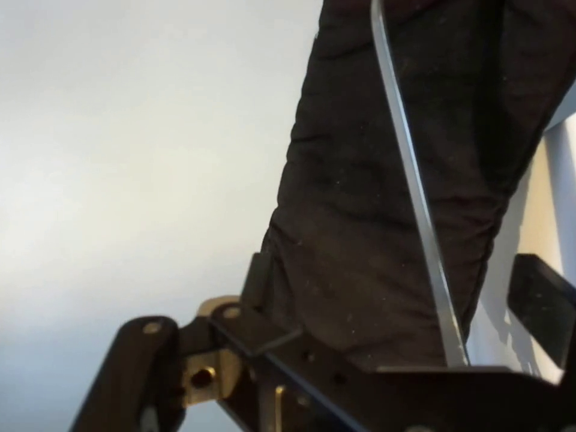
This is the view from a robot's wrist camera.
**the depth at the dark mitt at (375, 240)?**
Maybe 25.2 cm.

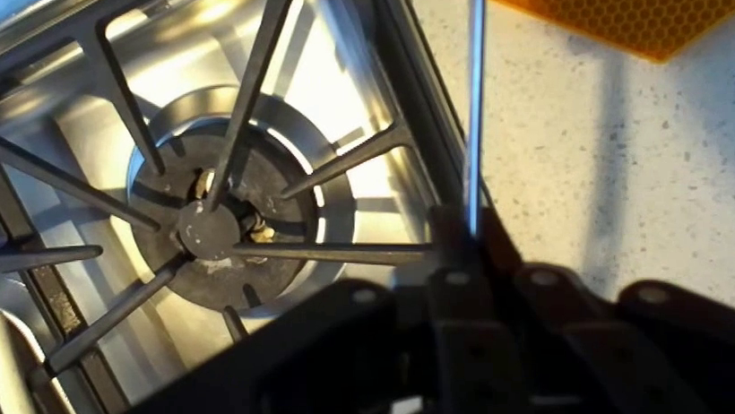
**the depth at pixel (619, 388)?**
Maybe 9.3 cm.

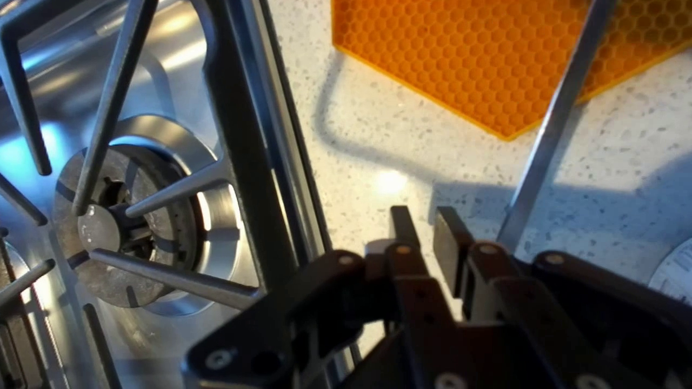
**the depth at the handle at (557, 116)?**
Maybe 17.5 cm.

